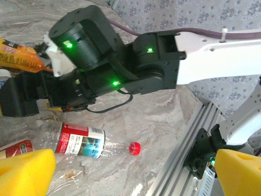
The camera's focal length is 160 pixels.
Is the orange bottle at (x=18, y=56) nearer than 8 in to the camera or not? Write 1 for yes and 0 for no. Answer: 0
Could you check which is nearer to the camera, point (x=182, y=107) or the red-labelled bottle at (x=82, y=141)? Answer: The red-labelled bottle at (x=82, y=141).
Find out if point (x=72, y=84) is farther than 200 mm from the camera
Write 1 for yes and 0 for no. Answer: 1
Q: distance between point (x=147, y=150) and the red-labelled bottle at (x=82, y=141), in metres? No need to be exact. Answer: 0.21 m.
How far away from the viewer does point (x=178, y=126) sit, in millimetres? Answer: 571 mm.
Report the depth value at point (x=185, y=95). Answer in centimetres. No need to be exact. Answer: 70 cm.
